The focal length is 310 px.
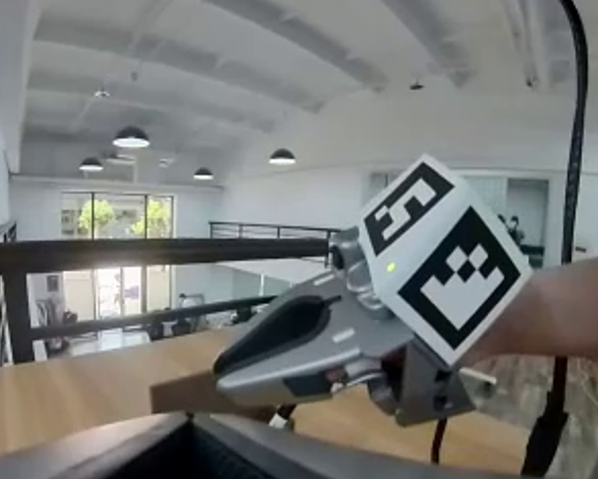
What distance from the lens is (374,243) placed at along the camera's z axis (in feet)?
0.591

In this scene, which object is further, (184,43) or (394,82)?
(394,82)

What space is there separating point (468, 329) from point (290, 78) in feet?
17.944

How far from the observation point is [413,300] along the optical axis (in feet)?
0.483

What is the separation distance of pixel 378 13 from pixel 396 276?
4213 millimetres

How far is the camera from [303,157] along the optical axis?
19.504 ft

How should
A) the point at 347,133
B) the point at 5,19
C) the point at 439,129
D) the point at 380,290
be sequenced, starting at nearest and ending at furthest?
the point at 380,290 → the point at 5,19 → the point at 439,129 → the point at 347,133

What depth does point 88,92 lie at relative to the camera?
12.443 ft

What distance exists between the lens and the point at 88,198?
16.187ft

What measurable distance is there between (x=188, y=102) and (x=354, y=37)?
2.782 m

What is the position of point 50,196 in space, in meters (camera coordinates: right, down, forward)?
(-4.504, -0.930, 4.471)

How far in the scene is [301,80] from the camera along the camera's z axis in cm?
501.0

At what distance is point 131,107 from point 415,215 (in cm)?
597.5

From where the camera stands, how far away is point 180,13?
9.780 ft

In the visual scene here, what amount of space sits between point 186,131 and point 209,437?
255.72 inches

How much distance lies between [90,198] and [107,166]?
0.765 meters

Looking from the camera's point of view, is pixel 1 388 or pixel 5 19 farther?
pixel 5 19

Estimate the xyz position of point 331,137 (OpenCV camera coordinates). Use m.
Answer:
(0.630, -1.815, 5.670)

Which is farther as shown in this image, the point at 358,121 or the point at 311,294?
the point at 358,121

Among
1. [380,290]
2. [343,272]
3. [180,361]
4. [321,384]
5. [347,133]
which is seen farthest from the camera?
[347,133]

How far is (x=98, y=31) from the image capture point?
2.934 metres

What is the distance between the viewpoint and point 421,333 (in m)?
0.152

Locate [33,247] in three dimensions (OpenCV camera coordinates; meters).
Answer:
(-0.597, 0.007, 0.533)
